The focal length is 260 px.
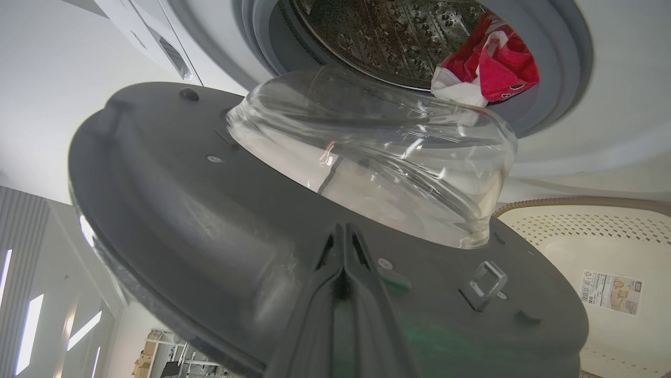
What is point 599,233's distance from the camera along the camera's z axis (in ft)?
1.29

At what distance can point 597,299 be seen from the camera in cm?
42.4

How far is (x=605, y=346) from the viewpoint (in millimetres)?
391

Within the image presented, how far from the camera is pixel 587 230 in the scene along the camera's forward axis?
397 mm

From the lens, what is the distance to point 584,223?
390mm

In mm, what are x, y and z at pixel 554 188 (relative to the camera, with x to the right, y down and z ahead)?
(345, -34, 394)

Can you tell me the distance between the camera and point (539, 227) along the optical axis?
428 mm

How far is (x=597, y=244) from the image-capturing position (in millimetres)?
408

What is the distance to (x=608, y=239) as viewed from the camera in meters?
0.40

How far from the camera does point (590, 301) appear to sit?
424mm
